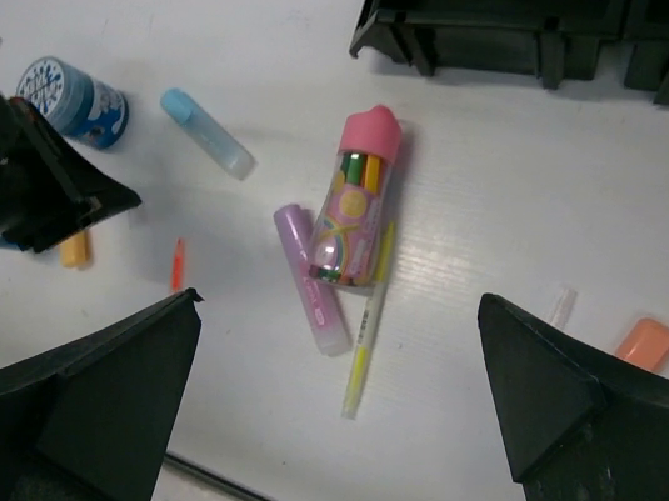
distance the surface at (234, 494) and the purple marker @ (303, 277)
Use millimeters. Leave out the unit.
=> 178
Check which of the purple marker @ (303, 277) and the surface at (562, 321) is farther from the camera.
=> purple marker @ (303, 277)
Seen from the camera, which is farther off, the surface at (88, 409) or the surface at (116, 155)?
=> surface at (116, 155)
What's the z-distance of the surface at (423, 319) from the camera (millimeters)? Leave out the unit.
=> 343
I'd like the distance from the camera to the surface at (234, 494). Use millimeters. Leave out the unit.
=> 385
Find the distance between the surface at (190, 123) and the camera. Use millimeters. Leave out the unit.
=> 435
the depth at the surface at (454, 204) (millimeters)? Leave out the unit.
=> 345
